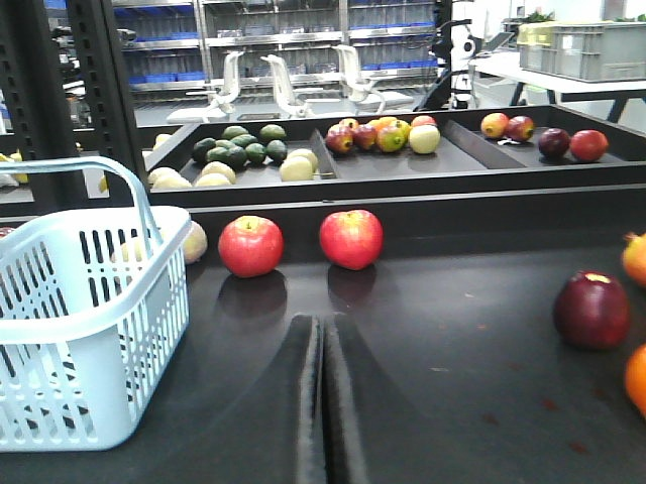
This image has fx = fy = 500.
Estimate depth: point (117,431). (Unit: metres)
0.451
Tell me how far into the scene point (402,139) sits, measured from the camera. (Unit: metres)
1.391
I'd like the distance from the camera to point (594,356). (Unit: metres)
0.542
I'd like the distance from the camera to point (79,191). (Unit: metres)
0.925
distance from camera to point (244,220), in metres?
0.761
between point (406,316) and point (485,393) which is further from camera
point (406,316)
